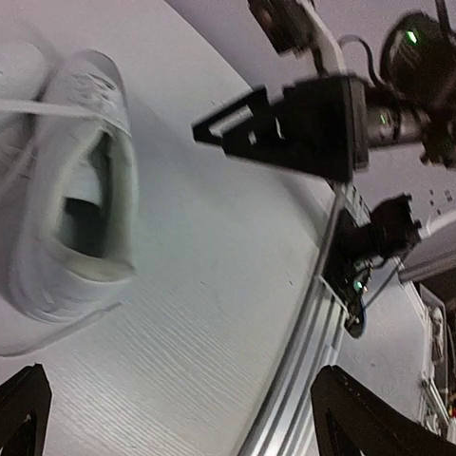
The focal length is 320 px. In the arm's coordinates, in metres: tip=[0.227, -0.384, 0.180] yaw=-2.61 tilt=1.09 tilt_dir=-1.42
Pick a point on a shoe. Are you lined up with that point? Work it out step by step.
Shoe: pixel (71, 263)
Spot straight below the gripper: (54, 380)
Gap right in the picture ≈ -0.020 m, ignoring height (the point only appears right of the landing spot because of the viewpoint)
Gap up in the picture ≈ 0.066 m
Picture right, in the arm's axes = (cos(yaw), sin(yaw)) = (cos(-2.61), sin(-2.61)) = (-0.862, -0.507)
Picture up, in the arm's axes = (-sin(yaw), cos(yaw)) = (0.507, -0.862)
Move = gap right * picture right + gap up * picture up = -0.020 * (-0.862, -0.507) + 0.066 * (0.507, -0.862) = (0.051, -0.047) m
Goal = tip + move = (0.227, -0.384) + (0.051, -0.047) = (0.278, -0.431) m
Distance to move = sqrt(0.051^2 + (-0.047)^2) = 0.069 m
Lined up (within 0.02 m)? 0.069 >= 0.02, so no
